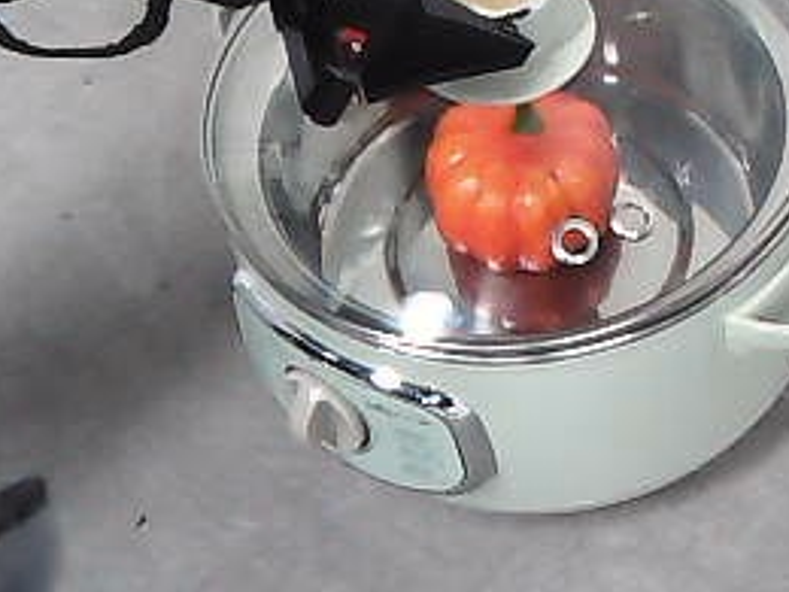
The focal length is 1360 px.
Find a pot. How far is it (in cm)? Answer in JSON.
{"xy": [487, 390], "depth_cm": 46.7}
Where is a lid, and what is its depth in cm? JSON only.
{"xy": [708, 74], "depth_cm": 58.7}
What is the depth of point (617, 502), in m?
0.54
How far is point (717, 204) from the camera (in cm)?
60.9
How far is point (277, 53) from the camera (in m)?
0.56
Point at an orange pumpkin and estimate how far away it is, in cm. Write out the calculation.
Location: (511, 171)
Edge pixels: (426, 182), (614, 182)
Apparent size = 614 − 426 = 188 px
True size ≈ 7.8 cm
Distance = focal length × true size / apparent size = 1360 × 7.8 / 188 = 56.4 cm
